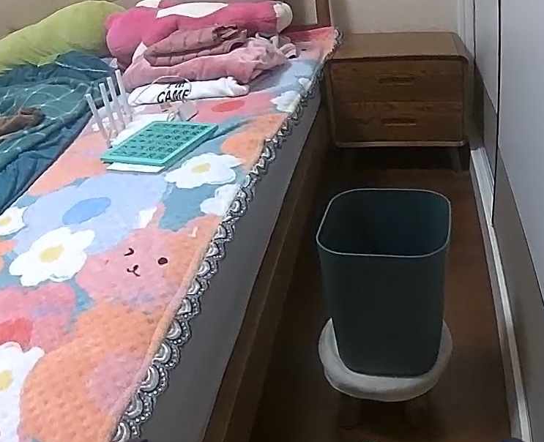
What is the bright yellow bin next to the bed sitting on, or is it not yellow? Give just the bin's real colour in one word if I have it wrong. Green
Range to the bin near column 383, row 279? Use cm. It's about 84.5 cm away.
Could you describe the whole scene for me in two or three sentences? A bed with a colourful floral cover runs along the left, with folded clothes, a pink plush-looking item and a teal gridded object on top. Beside it, a dark green bin rests on a round, pale-covered stool in a narrow gap with a dark wooden floor. A brown wooden nightstand with two drawers stands at the far end.
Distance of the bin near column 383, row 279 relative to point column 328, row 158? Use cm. Estimated: 123.4 cm.
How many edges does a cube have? A cube has twelve edges.
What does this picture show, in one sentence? It shows a bedroom corner with a brightly patterned bed, a bedside cabinet and an open bin standing on a stool.
